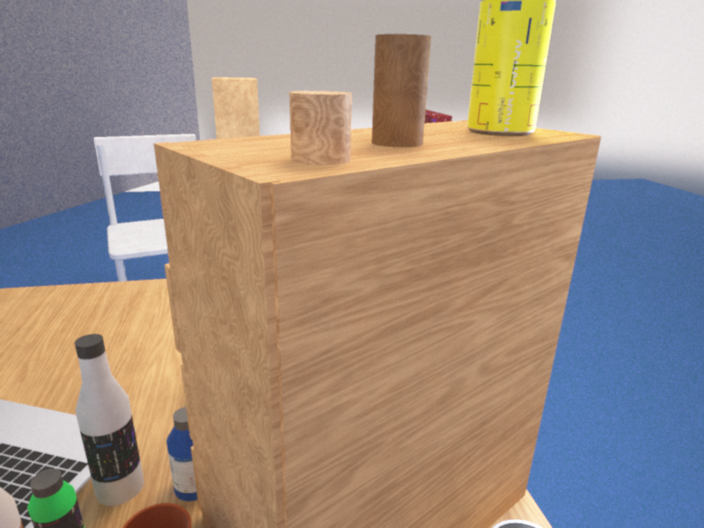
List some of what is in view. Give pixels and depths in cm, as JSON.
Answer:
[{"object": "bottle", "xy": [54, 502], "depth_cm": 53.6}, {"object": "cylinder", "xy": [320, 127], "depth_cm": 29.8}]

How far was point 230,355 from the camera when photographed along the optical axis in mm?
347

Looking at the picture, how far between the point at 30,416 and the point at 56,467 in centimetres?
14.3

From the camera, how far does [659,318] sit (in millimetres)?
2463

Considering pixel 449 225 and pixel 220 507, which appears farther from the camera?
pixel 220 507

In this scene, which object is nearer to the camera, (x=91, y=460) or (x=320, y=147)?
(x=320, y=147)

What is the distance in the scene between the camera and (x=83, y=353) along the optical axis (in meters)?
0.555

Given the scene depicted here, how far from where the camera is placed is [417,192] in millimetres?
330

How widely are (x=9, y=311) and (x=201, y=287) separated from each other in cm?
100.6

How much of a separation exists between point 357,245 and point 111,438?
1.537 feet

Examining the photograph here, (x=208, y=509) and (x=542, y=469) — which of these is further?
(x=542, y=469)

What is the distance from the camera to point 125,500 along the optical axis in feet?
2.067

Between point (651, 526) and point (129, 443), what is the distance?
141.0 centimetres

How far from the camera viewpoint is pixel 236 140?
400 millimetres

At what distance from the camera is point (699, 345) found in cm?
222.3

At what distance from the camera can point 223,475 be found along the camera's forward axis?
429 mm

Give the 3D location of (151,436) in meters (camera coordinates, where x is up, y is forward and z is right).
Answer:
(-0.267, 0.743, -0.309)

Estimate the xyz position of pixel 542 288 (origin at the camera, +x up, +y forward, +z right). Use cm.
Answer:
(-2.5, 49.6, 19.6)
